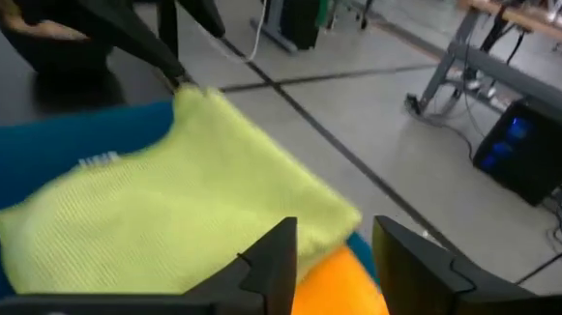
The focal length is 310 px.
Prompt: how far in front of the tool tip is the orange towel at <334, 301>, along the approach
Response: Roughly 39 mm.

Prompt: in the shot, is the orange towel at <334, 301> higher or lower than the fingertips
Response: Lower.

